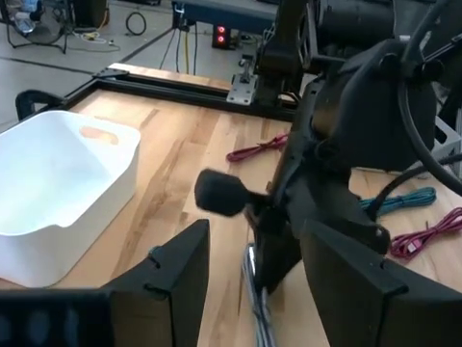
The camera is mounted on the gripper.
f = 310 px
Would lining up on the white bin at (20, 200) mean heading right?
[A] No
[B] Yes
[A]
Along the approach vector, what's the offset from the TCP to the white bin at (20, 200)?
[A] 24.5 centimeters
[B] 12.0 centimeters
[A]
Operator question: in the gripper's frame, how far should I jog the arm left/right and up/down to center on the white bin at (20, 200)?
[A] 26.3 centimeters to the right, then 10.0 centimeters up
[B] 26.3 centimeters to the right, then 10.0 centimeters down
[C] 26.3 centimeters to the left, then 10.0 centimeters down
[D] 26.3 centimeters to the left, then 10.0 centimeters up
[C]
